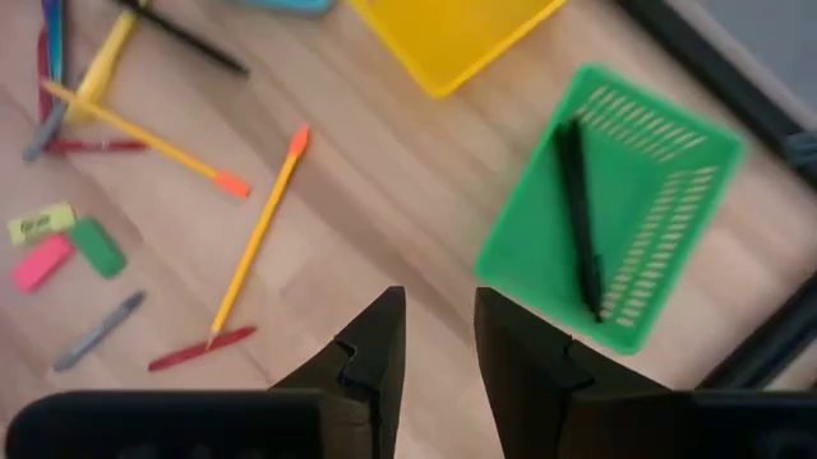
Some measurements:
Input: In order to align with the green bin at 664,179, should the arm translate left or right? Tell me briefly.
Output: Right, I think.
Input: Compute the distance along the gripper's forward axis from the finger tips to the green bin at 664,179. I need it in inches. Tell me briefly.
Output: 8.0 inches.
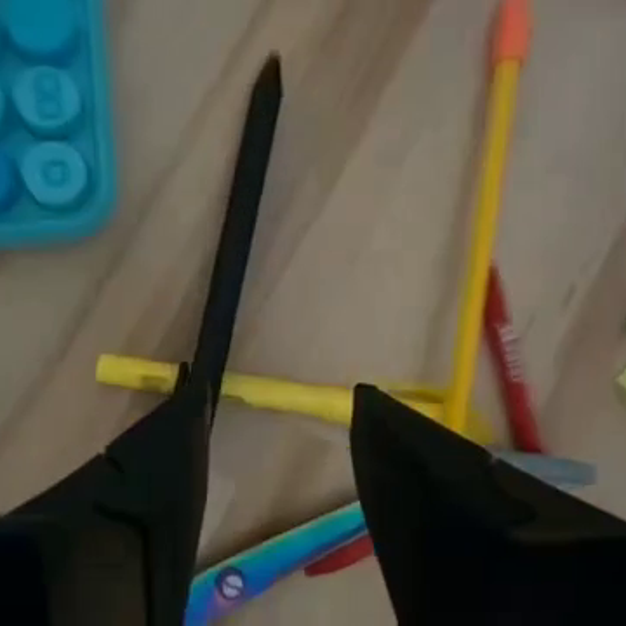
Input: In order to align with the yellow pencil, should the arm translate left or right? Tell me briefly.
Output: Right, I think.
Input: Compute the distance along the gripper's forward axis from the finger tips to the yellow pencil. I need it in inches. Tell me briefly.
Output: 3.8 inches.
